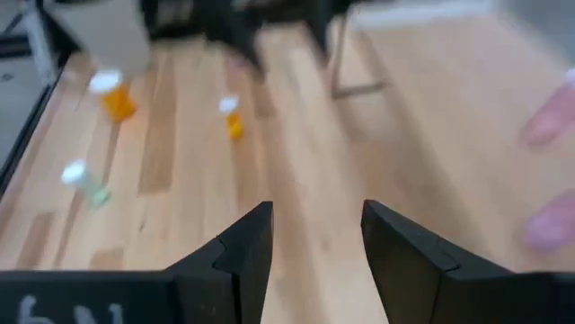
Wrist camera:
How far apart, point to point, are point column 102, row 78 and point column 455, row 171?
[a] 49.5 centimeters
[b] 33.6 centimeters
a
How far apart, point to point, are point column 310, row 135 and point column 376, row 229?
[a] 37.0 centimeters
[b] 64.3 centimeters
a
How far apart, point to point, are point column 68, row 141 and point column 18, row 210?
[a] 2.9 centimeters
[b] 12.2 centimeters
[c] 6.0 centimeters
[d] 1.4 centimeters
b
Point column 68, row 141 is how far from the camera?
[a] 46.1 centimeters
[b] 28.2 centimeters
a
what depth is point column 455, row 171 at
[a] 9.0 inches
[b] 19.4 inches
a
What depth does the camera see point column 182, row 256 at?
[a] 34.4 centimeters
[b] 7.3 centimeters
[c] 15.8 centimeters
a
